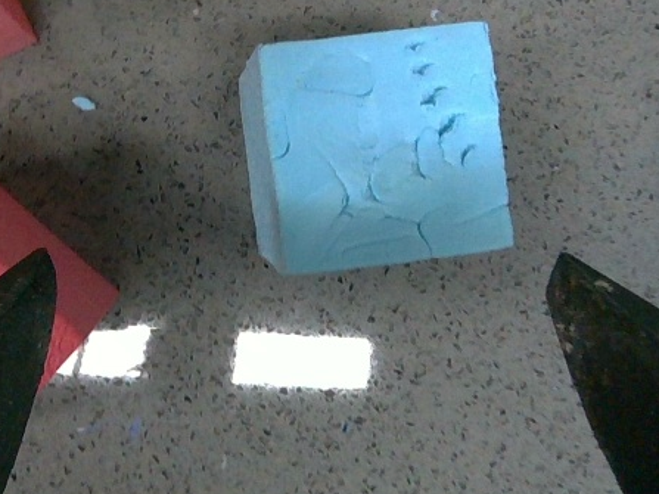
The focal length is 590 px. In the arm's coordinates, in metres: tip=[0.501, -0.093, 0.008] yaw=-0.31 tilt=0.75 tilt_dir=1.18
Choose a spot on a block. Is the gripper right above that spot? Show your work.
Block: pixel (376, 161)
Going straight down, the gripper lands at: (246, 286)
Offset right in the image ≈ 0.025 m
Offset up in the image ≈ 0.029 m
Image right, in the arm's axes = (cos(yaw), sin(yaw)) = (cos(-0.31), sin(-0.31)) = (0.952, -0.305)
Image up, in the arm's axes = (-sin(yaw), cos(yaw)) = (0.305, 0.952)
Move = offset right × image right + offset up × image up = 0.025 × (0.952, -0.305) + 0.029 × (0.305, 0.952) = (0.033, 0.020) m
Target = tip + move = (0.501, -0.093) + (0.033, 0.020) = (0.534, -0.073) m
Length of the move = √(0.033² + 0.020²) = 0.039 m
Lined up (within 0.02 m)? 0.039 ≥ 0.02, so no
